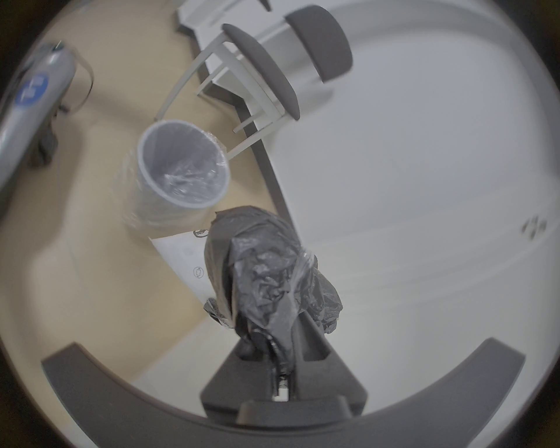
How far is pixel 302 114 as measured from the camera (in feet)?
2.507

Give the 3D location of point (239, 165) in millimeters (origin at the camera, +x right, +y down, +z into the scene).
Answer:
(-231, -338, 817)

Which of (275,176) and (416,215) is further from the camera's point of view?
(275,176)

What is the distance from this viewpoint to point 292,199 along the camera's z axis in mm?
962

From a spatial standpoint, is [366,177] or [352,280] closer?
[352,280]

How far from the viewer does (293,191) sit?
94.2 centimetres

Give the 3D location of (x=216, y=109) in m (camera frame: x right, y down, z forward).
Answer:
(-0.387, -0.699, 0.741)

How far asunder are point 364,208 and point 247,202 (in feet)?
2.151

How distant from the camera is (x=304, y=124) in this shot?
780 millimetres

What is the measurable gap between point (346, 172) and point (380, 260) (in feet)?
1.819

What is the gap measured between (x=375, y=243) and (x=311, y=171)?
55.3 centimetres

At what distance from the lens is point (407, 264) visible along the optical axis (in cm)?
30.9

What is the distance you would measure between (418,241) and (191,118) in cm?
104.9

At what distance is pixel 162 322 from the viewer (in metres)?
0.322

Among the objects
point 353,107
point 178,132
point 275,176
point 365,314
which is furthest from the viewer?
point 275,176

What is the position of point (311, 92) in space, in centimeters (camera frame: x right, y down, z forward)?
(18.2, -76.8, 69.6)

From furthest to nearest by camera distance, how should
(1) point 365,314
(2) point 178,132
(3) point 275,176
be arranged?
(3) point 275,176 > (2) point 178,132 > (1) point 365,314

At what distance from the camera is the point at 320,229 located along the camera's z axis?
3.086 feet

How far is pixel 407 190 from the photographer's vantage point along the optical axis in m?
0.651

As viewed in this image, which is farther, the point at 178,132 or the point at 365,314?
the point at 178,132

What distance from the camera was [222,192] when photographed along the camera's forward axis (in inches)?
13.81

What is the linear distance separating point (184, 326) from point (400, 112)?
4.300 ft

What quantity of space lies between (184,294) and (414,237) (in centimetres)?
76.9
